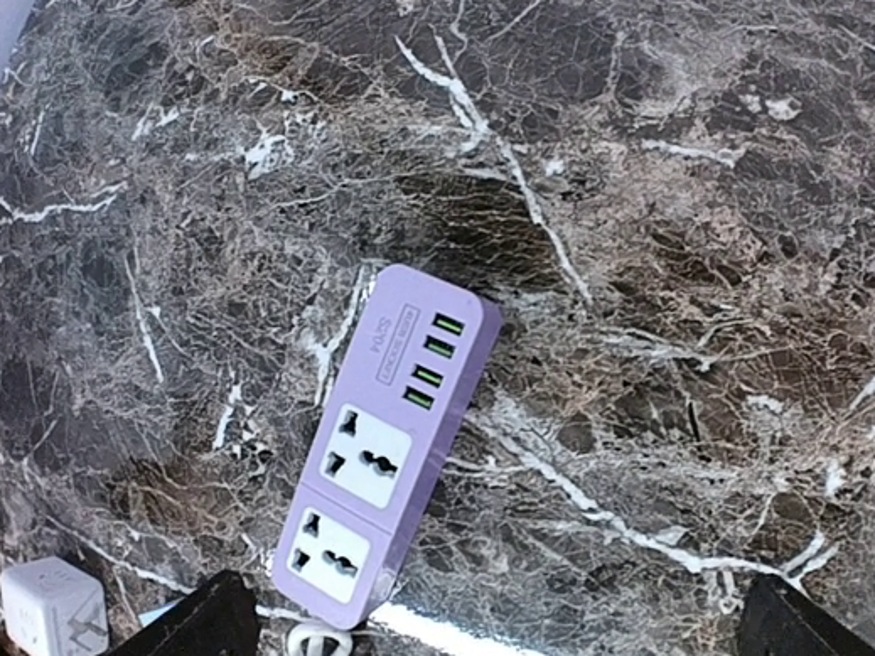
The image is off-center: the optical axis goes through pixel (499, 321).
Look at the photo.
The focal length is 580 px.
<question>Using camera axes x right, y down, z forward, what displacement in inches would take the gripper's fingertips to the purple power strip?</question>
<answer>(-1.1, -1.8, 5.2)</answer>
